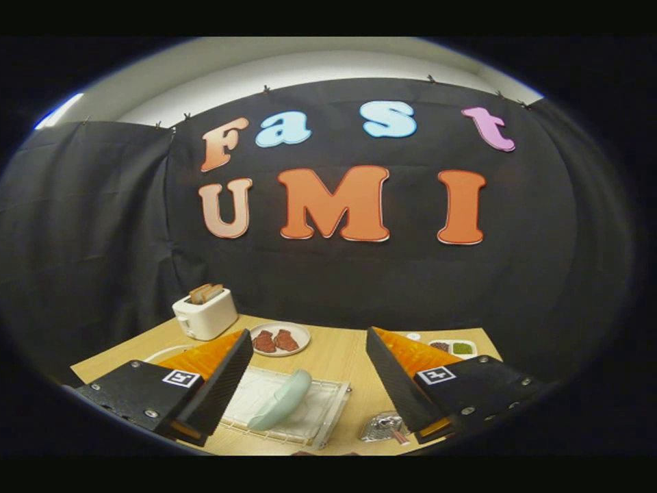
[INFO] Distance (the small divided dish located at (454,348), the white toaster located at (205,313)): 71.4 cm
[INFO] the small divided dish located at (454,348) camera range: 50.5 cm
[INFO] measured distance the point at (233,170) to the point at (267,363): 72.9 cm
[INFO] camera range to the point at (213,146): 71.7 cm
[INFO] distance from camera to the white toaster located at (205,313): 52.8 cm
